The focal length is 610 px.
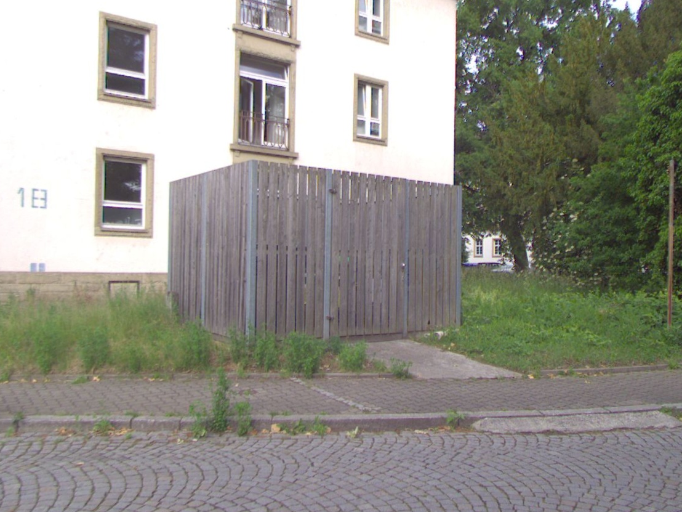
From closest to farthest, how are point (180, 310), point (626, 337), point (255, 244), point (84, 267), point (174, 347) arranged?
1. point (174, 347)
2. point (255, 244)
3. point (626, 337)
4. point (180, 310)
5. point (84, 267)

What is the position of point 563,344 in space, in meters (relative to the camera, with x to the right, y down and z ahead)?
(3.17, 1.22, 8.70)

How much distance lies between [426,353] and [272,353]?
240 centimetres

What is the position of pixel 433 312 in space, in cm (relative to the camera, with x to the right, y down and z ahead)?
(156, 92, 1027)

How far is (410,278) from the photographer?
32.9 feet

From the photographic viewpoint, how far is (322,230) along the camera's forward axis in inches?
354

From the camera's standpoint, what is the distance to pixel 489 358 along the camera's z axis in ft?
27.9

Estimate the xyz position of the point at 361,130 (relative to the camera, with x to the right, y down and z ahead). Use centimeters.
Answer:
(71, -429, 2173)

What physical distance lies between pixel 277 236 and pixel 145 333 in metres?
2.52

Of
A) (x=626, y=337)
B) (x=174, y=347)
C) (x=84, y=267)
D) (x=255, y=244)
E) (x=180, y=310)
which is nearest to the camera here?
(x=174, y=347)

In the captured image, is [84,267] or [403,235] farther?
[84,267]

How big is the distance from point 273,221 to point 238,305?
124cm

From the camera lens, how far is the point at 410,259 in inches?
393

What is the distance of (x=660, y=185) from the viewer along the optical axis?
13.5m

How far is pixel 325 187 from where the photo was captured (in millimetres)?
9014

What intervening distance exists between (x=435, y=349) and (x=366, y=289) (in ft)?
4.44

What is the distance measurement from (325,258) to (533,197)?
15.7 meters

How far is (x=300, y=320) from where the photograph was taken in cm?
877

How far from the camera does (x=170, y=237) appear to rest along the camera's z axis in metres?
10.9

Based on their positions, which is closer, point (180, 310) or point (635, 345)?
point (635, 345)

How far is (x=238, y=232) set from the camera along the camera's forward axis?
8663 millimetres

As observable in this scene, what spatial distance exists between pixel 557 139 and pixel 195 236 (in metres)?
17.4

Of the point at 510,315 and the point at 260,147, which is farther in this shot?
the point at 260,147
